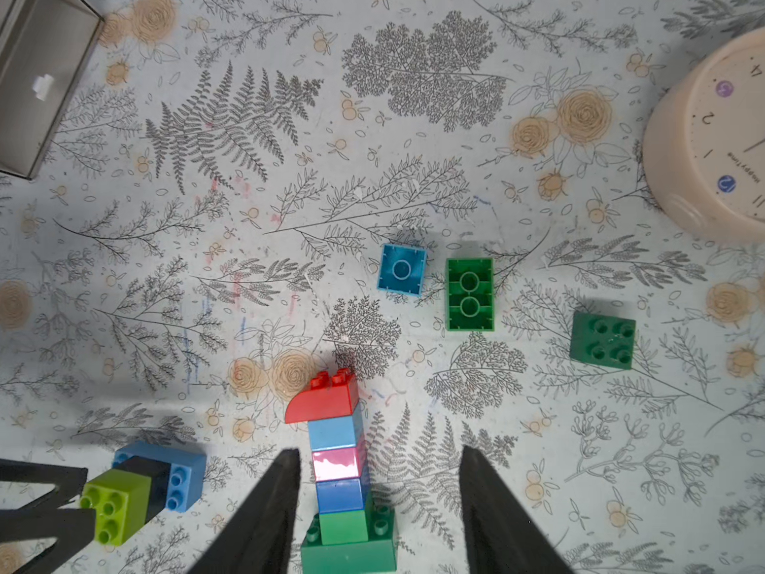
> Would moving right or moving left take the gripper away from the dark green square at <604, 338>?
Left.
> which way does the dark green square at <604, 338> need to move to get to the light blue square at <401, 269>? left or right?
Left.
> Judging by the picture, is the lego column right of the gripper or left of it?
Left.
